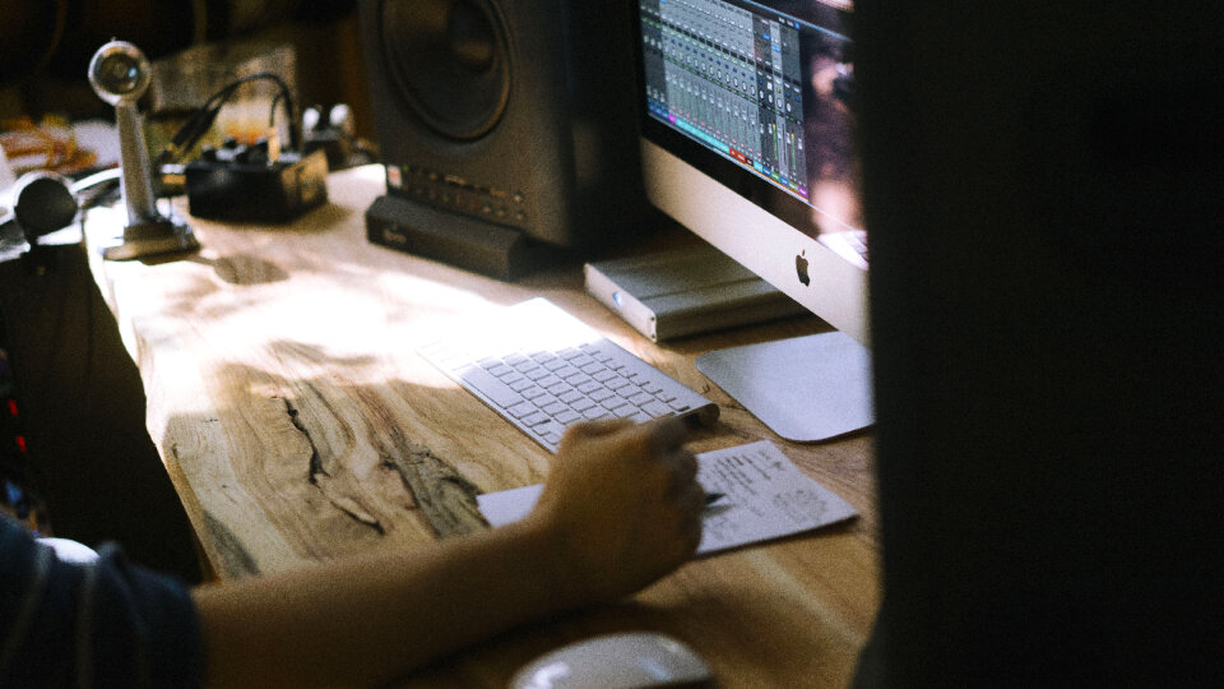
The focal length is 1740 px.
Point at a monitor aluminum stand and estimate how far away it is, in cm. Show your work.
Position in the image: (798, 384)
Edges: (698, 366), (871, 396)
Span in pixels = √((871 − 698)² + (396 − 366)²) = 176 px
Physical span ≈ 14.3 cm
Distance = focal length × physical span ÷ span in pixels = 1740 × 14.3 ÷ 176 = 141.4 cm
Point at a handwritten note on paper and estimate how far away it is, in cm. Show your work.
Position in the image: (742, 507)
Edges: (480, 504), (852, 507)
Span in pixels = √((852 − 480)² + (507 − 504)²) = 372 px
Physical span ≈ 26.7 cm
Distance = focal length × physical span ÷ span in pixels = 1740 × 26.7 ÷ 372 = 124.9 cm
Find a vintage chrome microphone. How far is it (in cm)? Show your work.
Position in the image: (135, 181)
Edges: (112, 41), (153, 253)
Span in pixels = √((153 − 112)² + (253 − 41)²) = 216 px
Physical span ≈ 22.4 cm
Distance = focal length × physical span ÷ span in pixels = 1740 × 22.4 ÷ 216 = 180.4 cm
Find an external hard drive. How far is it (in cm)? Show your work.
Position in the image: (686, 291)
Edges: (587, 283), (806, 311)
Span in pixels = √((806 − 587)² + (311 − 283)²) = 221 px
Physical span ≈ 19.9 cm
Distance = focal length × physical span ÷ span in pixels = 1740 × 19.9 ÷ 221 = 156.7 cm
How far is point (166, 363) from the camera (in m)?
1.514
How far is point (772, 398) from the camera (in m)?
1.395
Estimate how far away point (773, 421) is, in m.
1.359
